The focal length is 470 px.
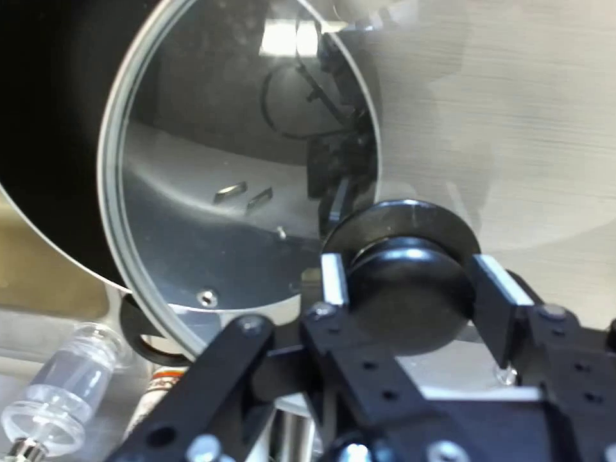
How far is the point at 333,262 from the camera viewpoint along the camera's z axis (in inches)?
6.13

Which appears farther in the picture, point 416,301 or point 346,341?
point 416,301

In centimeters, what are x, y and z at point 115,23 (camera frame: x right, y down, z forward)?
(-13.4, -14.5, 33.5)

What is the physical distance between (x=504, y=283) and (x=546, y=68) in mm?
239

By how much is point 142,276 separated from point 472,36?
0.258 m

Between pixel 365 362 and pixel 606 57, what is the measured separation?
1.030ft

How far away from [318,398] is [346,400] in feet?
0.094

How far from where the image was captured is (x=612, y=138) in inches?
13.37

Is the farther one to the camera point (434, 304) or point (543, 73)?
point (543, 73)

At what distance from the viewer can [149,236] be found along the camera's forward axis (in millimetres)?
218

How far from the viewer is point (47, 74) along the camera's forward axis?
33.5cm

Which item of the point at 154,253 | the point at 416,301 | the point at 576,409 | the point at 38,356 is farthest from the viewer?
the point at 38,356

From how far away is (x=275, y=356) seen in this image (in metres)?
0.113

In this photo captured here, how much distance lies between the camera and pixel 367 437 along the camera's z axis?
0.083m

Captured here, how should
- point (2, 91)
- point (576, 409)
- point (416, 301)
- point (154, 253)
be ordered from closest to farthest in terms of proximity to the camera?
1. point (576, 409)
2. point (416, 301)
3. point (154, 253)
4. point (2, 91)

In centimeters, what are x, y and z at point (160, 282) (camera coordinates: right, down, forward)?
(-6.8, 2.4, 22.0)

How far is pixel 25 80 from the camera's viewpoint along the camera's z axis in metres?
0.318

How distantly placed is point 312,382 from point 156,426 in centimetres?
4.4

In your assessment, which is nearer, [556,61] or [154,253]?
[154,253]

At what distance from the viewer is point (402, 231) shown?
16.6 cm

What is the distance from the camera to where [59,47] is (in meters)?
0.332

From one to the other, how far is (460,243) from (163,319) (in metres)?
0.137

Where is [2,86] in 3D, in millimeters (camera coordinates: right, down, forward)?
(-191, -90, 301)
